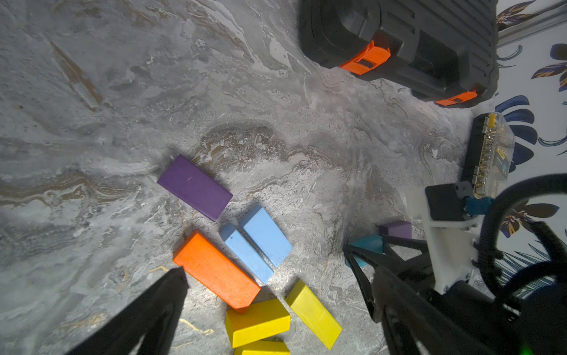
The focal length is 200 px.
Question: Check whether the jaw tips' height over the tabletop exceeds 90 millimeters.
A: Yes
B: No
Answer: A: Yes

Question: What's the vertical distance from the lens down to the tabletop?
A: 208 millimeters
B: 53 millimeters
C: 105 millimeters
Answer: A: 208 millimeters

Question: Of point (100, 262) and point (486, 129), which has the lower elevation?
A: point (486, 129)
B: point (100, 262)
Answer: B: point (100, 262)

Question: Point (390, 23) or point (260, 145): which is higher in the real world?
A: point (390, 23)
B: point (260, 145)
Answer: A: point (390, 23)

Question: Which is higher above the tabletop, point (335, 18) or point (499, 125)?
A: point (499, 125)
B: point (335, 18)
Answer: B: point (335, 18)

